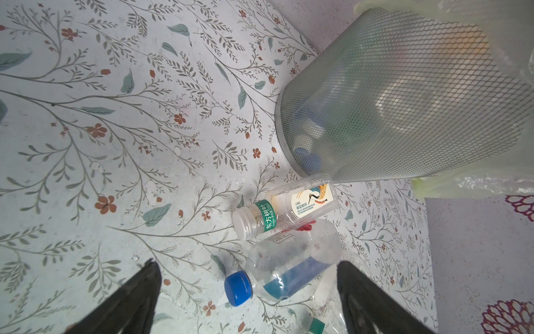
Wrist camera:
Question: How far should the end effector advance along its axis to be level with the blue-capped bottle near 290,258?
A: 3.8 inches B: 8.0 inches
Answer: A

Question: Moving forward 10 inches along where it's aimed, does the hand stay short of the white-capped bottle near 297,202?
A: Yes B: No
Answer: B

Question: Which direction and how far sideways to align the fingertips with the white-capped bottle near 297,202?
A: left by 2.6 inches B: right by 2.6 inches
Answer: B

Question: Please say if the blue-capped bottle near 290,258 is on the left or right of the tool.
A: right B: left
Answer: A

